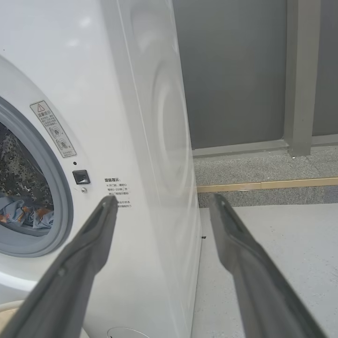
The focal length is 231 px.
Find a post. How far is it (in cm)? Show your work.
Pixel: (299, 75)
Endpoints: (286, 77), (316, 78)
Size in the image = √((316 - 286)² + (78 - 77)²) = 30 px
Real size ≈ 12.2 cm
Depth = focal length · real size / size in the image = 231 · 12.2 / 30 = 93.9 cm
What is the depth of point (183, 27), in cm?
102.8
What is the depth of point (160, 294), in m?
0.394
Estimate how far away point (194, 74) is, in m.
1.113
